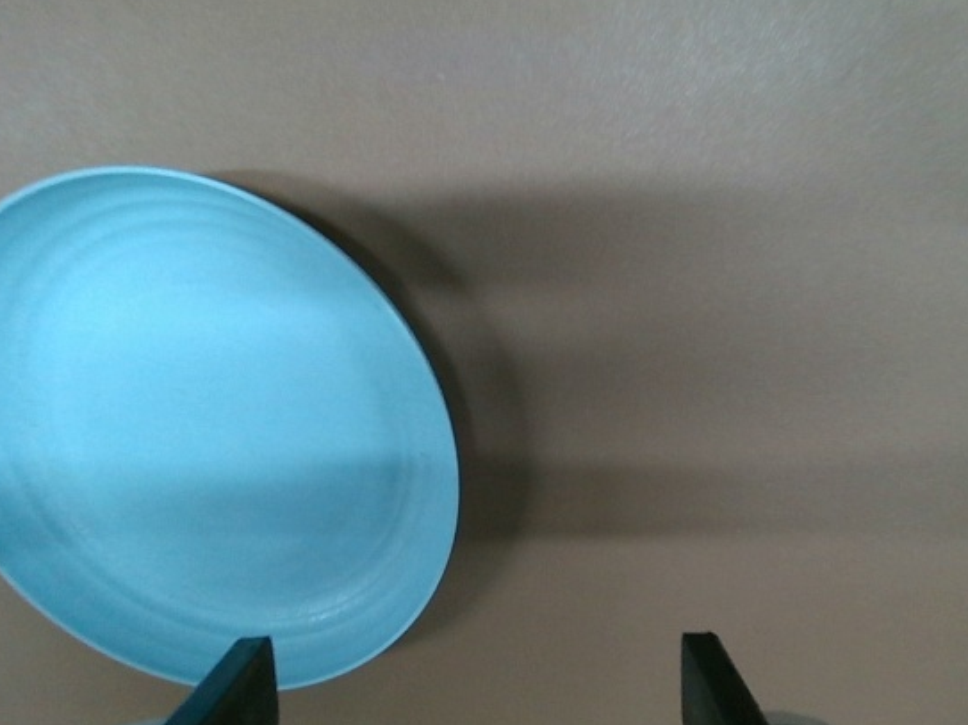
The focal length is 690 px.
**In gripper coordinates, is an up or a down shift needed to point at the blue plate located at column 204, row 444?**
up

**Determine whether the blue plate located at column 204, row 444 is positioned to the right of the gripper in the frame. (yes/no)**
no

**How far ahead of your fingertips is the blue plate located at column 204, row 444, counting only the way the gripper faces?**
10 cm

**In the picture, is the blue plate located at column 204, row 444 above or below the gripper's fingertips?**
above

